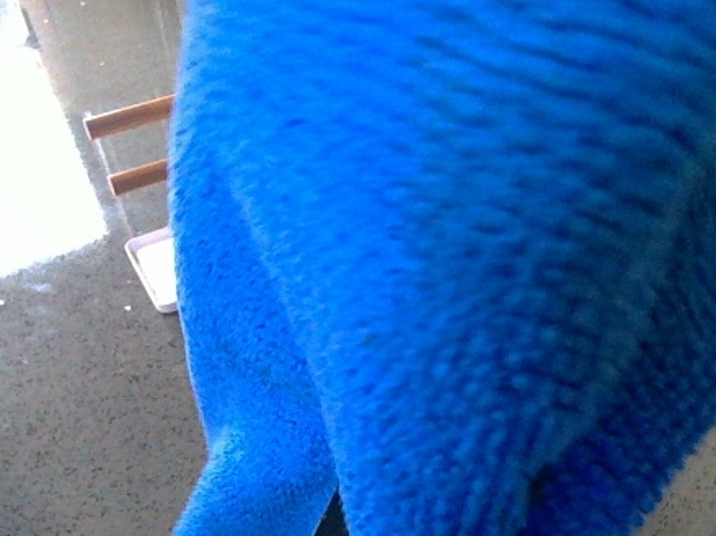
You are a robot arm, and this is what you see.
Operator: Is the surface at (387, 331) in excess of 3.6 in from the lens? (Y/N)
Robot: N.
Operator: Which has more distance from the camera: the surface at (180, 207) or the surface at (488, 196)?
Robot: surface at (180, 207)
Operator: Less than 2 in between the lens and the surface at (630, 388)? (Y/N)
Robot: N.
Operator: Determine the distance from the surface at (405, 453) to the surface at (387, 331). Use inches. Digits only.
Robot: 0.5
